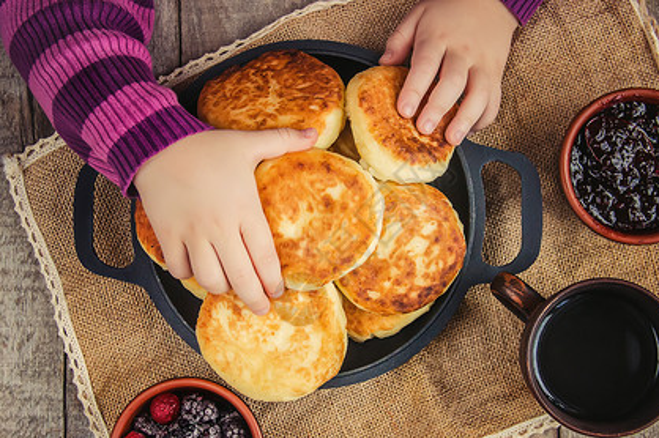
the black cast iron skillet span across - 0.288 m
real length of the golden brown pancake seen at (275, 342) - 0.085 m
